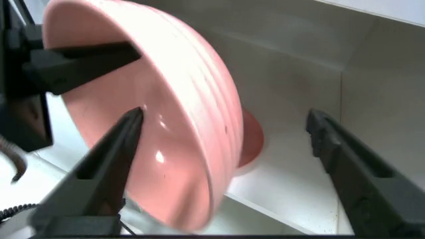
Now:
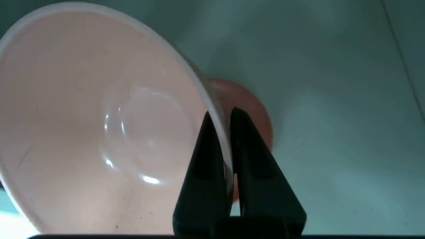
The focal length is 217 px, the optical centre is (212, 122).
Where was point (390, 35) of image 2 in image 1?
[342, 122]
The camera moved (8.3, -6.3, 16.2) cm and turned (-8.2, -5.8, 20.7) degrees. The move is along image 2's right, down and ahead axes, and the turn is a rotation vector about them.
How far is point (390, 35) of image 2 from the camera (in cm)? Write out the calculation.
In image 1: (342, 122)
Lens distortion: small
Corrected for the turn = (342, 122) rotated by (8.2, 5.8, -20.7) degrees = (362, 35)
Parallax in x = 362 - 390 = -28 px
Pixels from centre = 362 - 212 = 150 px
Depth = (focal length × move right - pixels from centre × move ahead) / parallax = (217 × 8.3 - 150 × 16.2) / (-28) = (1801.1 - 2430) / (-28) = -628.9 / (-28) = 22.5 cm
